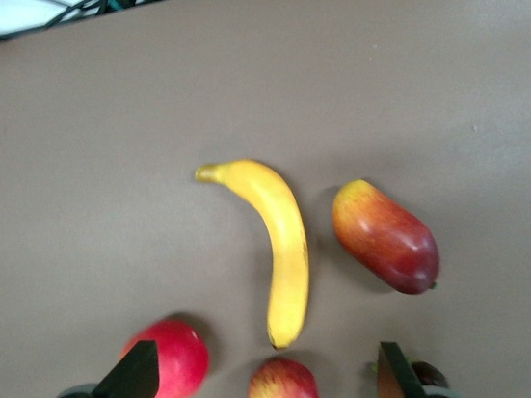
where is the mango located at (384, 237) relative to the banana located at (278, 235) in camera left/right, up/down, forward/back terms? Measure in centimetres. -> right by 9.2; down by 0.1; back by 1.5
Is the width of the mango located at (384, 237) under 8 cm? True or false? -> true
